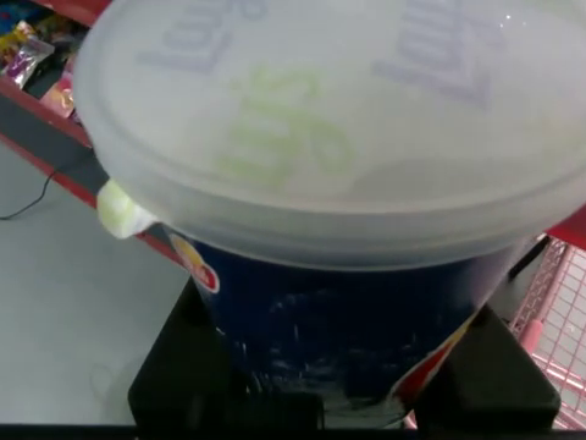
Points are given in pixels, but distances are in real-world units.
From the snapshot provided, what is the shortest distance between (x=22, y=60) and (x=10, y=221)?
2.051ft

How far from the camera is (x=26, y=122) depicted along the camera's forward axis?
1.48 metres

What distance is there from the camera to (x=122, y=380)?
111.6 cm

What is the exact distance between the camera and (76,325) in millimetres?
1203

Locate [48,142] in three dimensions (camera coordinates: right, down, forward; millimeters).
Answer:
(-874, -277, 1419)

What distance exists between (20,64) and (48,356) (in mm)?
816

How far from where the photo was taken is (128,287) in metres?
1.23

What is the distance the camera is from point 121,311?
3.950 ft

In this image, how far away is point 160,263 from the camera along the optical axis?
4.110ft

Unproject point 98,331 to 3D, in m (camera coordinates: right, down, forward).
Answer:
(-0.580, 0.333, 1.187)

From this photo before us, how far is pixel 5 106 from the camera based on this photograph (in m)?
1.52

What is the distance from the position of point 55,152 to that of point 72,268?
0.43m

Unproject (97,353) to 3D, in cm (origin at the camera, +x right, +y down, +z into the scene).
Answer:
(-57.0, 38.9, 116.0)

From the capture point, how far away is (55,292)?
1256mm

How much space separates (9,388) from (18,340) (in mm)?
134

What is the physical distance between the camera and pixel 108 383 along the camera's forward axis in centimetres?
112.3

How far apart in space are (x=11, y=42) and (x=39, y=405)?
3.250ft

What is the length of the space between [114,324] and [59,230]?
1.343 ft
